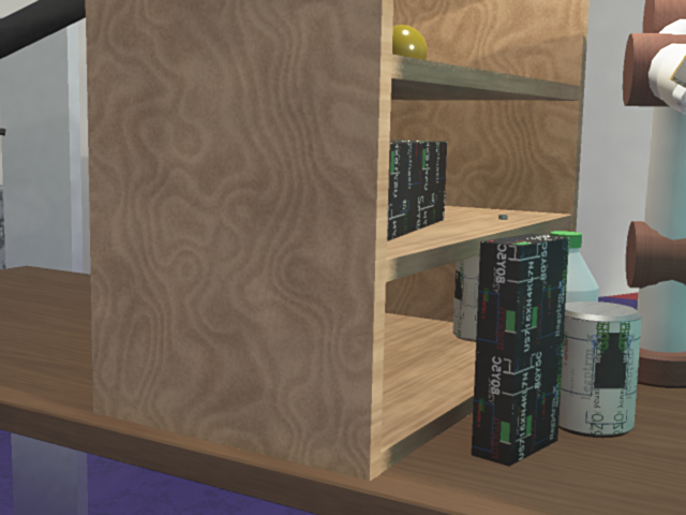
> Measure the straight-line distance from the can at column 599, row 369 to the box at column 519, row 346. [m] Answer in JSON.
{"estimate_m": 0.113}
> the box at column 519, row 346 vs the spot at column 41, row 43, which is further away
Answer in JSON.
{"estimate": "spot at column 41, row 43"}
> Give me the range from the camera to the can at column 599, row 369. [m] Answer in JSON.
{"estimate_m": 0.786}
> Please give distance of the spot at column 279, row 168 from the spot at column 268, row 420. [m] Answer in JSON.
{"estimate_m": 0.204}
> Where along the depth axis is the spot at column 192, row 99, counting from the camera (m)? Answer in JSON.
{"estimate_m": 0.737}
